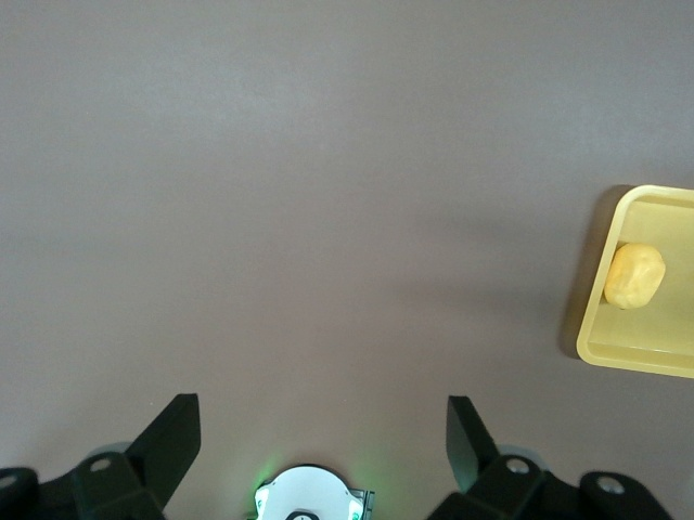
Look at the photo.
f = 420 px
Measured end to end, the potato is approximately 8.9 cm.
